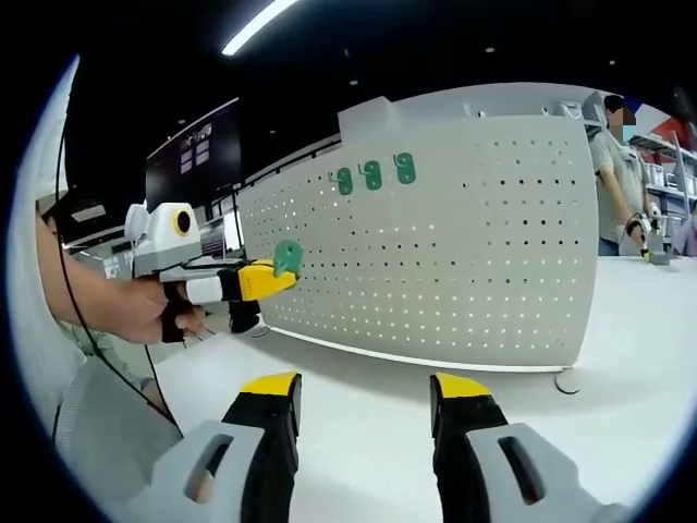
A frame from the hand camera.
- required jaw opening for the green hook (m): 0.024
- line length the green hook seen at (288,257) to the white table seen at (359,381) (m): 0.259
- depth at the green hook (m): 0.191
